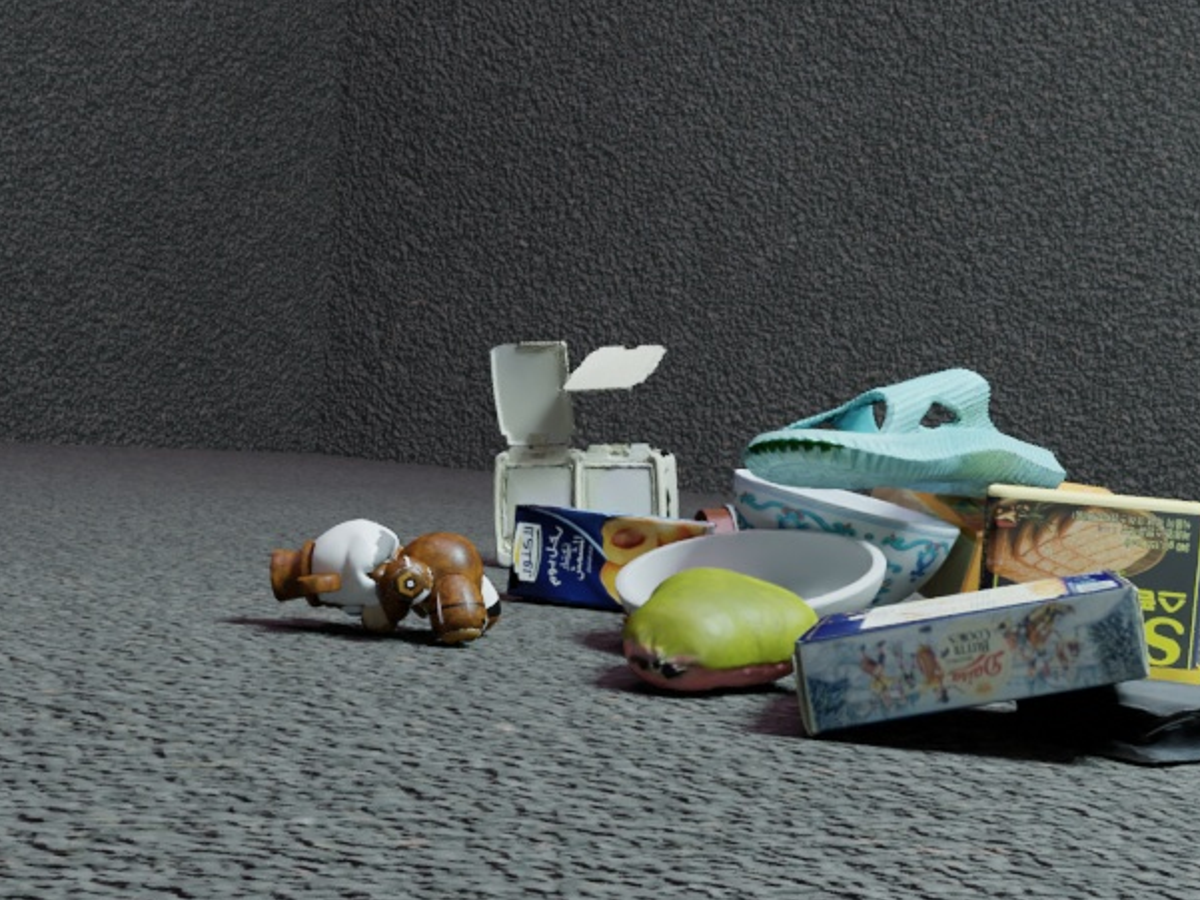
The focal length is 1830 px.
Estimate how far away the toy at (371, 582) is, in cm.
97.0
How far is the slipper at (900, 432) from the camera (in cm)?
110.4
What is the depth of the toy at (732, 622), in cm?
88.4
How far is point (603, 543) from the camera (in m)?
1.177
